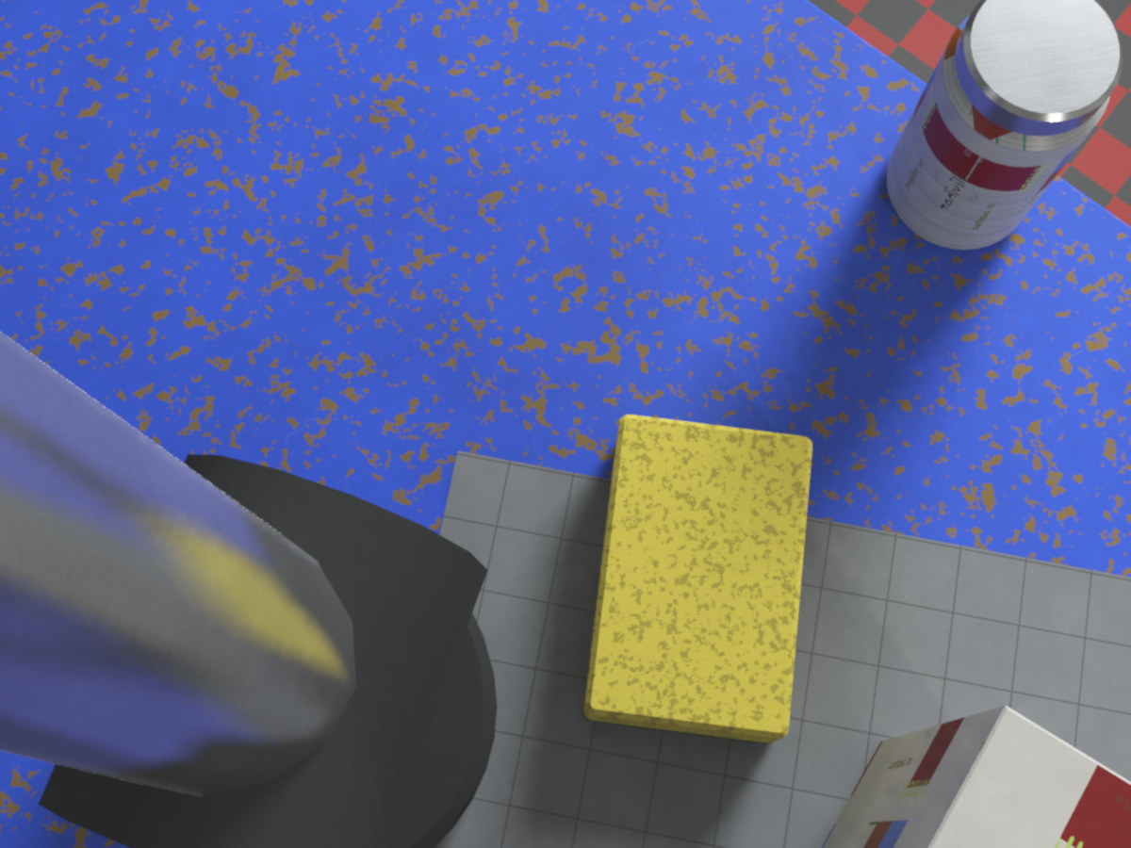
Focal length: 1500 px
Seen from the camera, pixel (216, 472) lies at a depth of 448mm.
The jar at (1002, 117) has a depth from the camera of 523mm.
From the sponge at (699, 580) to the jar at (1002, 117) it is 197mm.
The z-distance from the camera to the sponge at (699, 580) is 554mm.
